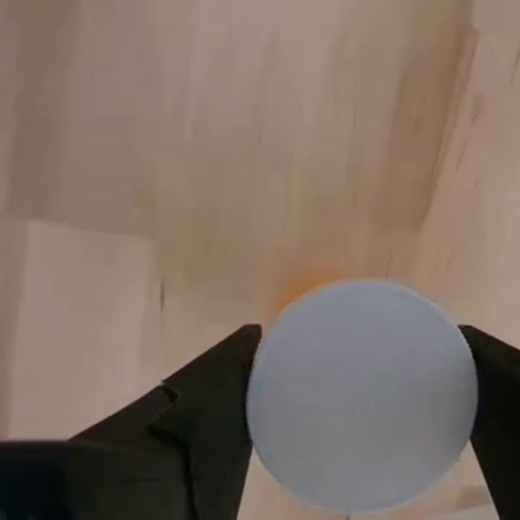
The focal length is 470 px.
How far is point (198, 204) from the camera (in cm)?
15.7
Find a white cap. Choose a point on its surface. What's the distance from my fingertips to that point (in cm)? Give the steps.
Where the fingertips would meet: at (366, 343), depth ≈ 10.9 cm
White cap: at (361, 384), depth ≈ 8.2 cm
Ahead = object depth - fingertip depth = 8.2 - 10.9 = -2.7 cm
Right of the fingertips ≈ -0.3 cm
Down from the fingertips ≈ 0.3 cm
Straight-line distance = sqrt(ahead^2 + right^2 + down^2) = sqrt((-2.7)^2 + (-0.3)^2 + 0.3^2) = 2.7 cm
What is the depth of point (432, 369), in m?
0.084
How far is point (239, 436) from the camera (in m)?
0.082
